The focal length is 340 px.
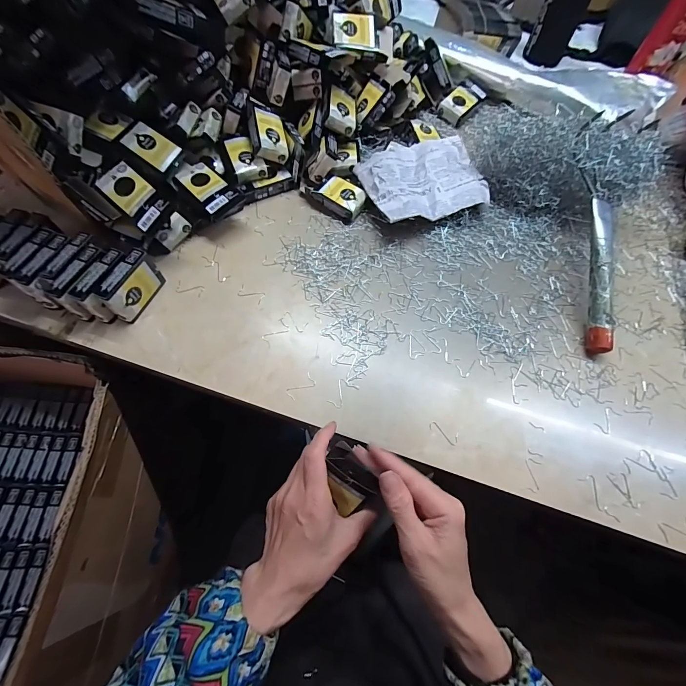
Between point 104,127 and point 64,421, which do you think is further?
point 64,421

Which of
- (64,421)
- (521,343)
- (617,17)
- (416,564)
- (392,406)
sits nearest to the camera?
(416,564)

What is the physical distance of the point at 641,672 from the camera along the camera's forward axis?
26.40 inches

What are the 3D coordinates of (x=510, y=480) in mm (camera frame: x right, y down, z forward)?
(179, 148, 361)

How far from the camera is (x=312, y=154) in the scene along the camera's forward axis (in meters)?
0.513

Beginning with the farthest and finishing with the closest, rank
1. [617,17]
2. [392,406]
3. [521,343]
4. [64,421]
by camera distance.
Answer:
[617,17]
[64,421]
[521,343]
[392,406]

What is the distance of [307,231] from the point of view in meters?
0.500

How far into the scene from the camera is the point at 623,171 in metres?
0.451

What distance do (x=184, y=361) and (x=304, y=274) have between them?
0.190 meters

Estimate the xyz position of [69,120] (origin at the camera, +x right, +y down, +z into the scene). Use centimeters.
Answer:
(-32.9, -26.8, 40.5)

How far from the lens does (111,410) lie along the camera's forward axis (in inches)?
17.40

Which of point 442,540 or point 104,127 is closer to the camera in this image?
point 442,540

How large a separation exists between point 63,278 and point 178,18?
33.8 centimetres

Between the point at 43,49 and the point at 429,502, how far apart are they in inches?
23.80

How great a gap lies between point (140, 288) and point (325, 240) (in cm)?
24.8

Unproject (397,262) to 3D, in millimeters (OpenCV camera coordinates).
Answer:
(79, -115, 482)

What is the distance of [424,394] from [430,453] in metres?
0.067

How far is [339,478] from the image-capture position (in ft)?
0.986

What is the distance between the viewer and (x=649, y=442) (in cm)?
38.5

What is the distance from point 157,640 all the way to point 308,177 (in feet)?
1.837

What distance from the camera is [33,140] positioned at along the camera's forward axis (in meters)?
0.384

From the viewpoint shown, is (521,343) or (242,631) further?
(521,343)

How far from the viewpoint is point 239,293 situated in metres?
0.447
